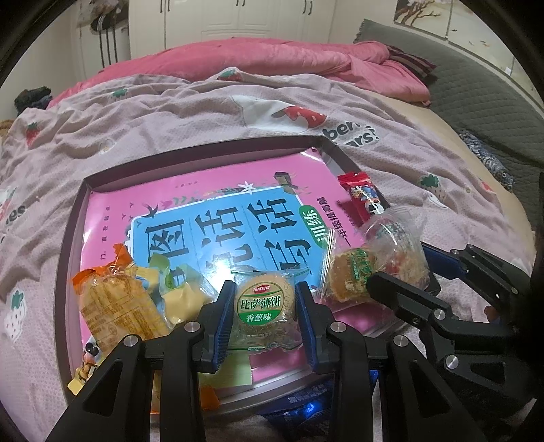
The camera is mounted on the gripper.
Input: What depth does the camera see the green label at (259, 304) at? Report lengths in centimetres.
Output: 10.3 centimetres from the camera.
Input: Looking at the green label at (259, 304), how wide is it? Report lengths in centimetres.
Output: It measures about 2.6 centimetres.
